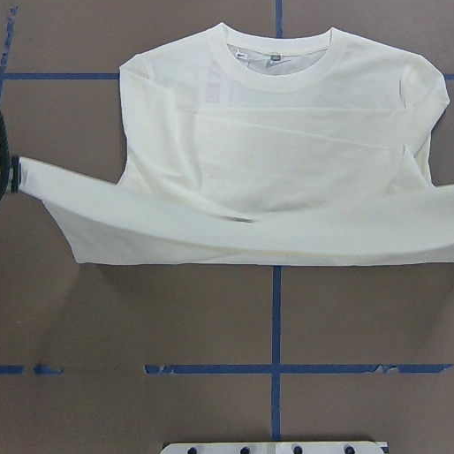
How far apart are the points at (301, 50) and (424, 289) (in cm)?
37.8
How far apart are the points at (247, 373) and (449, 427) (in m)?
0.25
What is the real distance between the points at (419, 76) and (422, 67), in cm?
1.3
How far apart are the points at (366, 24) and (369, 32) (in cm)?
1.3
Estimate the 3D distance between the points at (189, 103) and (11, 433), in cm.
46.5
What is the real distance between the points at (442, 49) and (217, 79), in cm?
33.6
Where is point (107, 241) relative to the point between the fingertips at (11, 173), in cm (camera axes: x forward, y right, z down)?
16.9, 3.1, 8.4
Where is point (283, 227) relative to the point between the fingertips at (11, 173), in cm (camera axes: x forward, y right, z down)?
11.0, 23.2, 6.0
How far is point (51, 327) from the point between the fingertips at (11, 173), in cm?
31.3
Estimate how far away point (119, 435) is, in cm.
72.9
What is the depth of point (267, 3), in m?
0.94
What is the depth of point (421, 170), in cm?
82.8
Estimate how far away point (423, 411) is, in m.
0.74
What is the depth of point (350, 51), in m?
0.91
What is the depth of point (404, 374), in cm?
75.8
